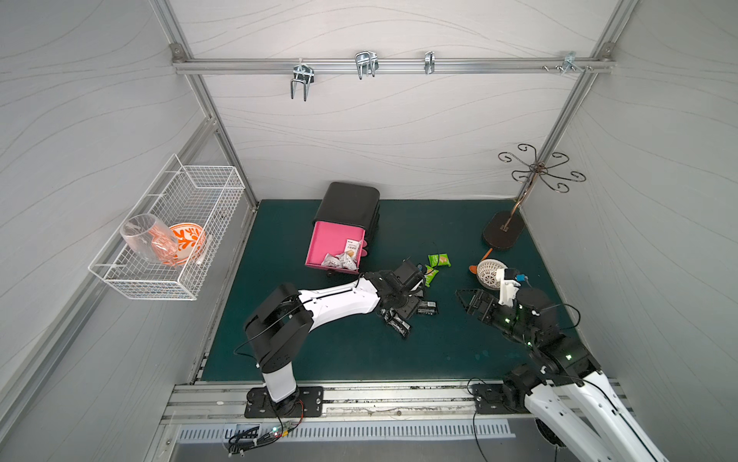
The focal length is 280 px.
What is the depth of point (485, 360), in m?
0.830
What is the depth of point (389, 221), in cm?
115.6
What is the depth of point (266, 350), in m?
0.456
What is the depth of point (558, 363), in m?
0.508
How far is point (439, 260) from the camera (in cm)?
102.6
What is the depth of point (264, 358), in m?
0.452
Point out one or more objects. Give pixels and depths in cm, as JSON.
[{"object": "orange spoon", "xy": [473, 269], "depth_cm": 100.6}, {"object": "black mug tree stand", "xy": [504, 230], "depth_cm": 112.3}]
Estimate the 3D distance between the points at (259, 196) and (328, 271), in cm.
58.0
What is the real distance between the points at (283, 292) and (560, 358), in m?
0.512
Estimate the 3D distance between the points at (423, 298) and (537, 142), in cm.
73.3
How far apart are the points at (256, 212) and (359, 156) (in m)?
0.515
